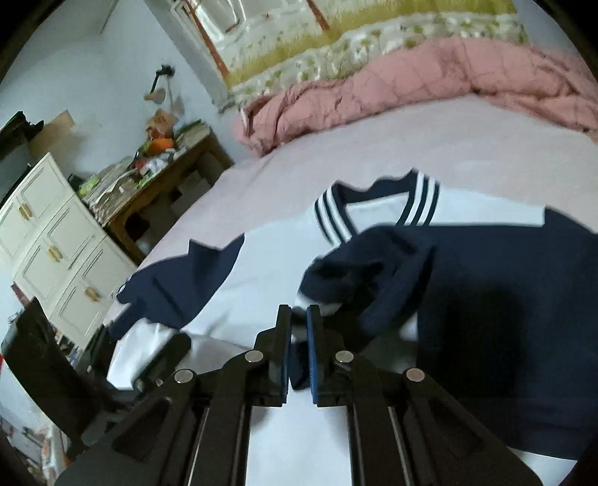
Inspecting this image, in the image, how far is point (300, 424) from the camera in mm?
133

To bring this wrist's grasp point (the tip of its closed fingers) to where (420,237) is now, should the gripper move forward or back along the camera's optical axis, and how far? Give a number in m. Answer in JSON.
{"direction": "forward", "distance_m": 0.044}

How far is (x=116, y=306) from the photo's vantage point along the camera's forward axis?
56.0 centimetres

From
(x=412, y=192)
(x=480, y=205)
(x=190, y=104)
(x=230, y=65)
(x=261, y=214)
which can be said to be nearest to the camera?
(x=480, y=205)

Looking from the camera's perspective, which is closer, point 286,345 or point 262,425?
point 286,345

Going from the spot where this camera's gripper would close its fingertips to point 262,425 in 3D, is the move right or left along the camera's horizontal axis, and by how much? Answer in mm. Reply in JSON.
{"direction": "left", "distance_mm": 30}

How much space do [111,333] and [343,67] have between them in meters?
1.13

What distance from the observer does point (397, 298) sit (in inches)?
5.52

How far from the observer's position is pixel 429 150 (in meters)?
0.33

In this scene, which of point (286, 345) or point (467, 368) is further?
point (467, 368)

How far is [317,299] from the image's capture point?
14.4 cm

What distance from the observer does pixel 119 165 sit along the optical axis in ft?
3.34

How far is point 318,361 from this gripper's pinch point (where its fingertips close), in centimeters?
5.4

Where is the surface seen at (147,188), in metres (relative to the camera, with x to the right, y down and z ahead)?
(-0.854, -0.359, 1.065)

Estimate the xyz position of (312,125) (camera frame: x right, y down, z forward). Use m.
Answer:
(0.050, -0.439, 0.714)

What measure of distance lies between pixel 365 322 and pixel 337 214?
0.656 ft

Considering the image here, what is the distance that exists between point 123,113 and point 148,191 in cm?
88.9

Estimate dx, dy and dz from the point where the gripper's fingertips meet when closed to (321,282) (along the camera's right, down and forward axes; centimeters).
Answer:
(1.5, -1.6, 2.2)

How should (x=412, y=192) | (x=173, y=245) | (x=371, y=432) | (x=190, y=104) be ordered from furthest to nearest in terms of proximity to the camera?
(x=190, y=104), (x=173, y=245), (x=412, y=192), (x=371, y=432)

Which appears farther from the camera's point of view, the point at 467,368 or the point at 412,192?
the point at 412,192

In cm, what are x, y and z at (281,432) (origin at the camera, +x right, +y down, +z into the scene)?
(-1.3, 13.6, 13.3)

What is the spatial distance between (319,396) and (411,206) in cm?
24.8

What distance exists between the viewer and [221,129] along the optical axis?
52.81 inches

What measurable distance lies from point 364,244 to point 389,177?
17.3cm

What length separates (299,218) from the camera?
0.34 meters

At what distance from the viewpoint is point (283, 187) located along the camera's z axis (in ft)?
1.64

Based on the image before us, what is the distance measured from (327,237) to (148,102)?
76.44 inches
